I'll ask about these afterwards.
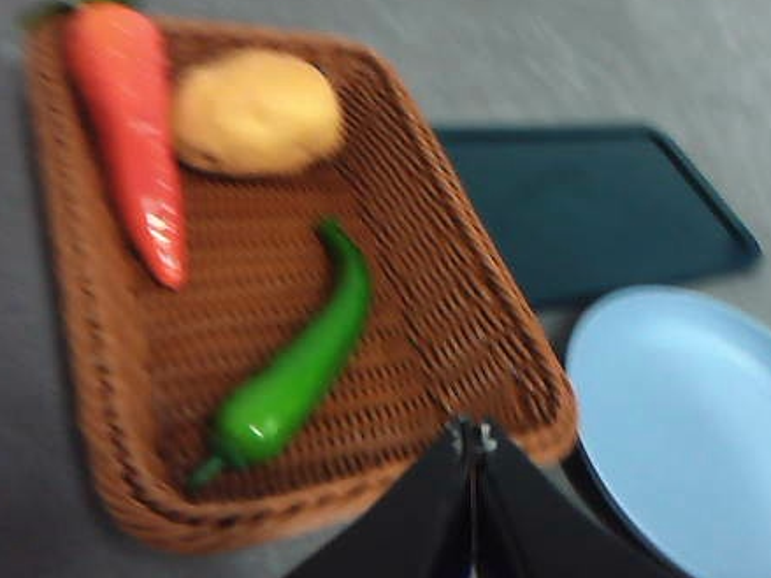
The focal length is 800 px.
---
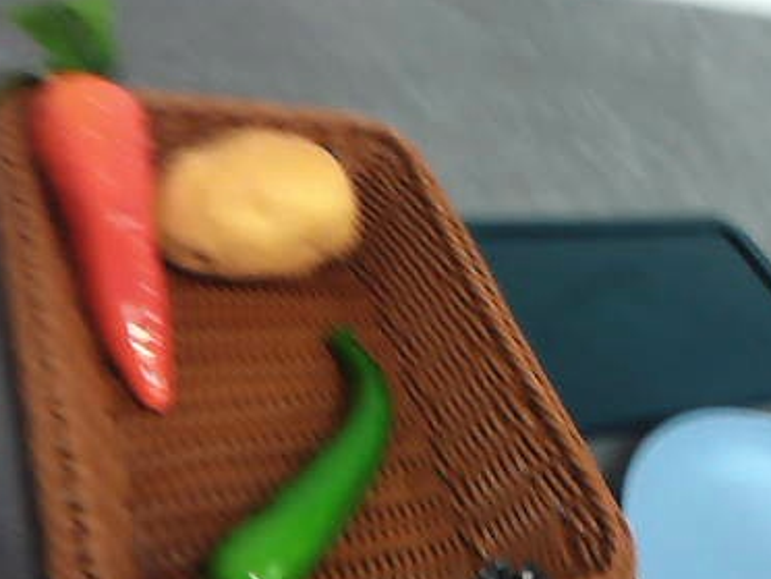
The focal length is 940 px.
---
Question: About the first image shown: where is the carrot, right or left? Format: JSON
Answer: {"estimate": "left"}

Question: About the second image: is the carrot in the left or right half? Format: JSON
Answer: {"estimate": "left"}

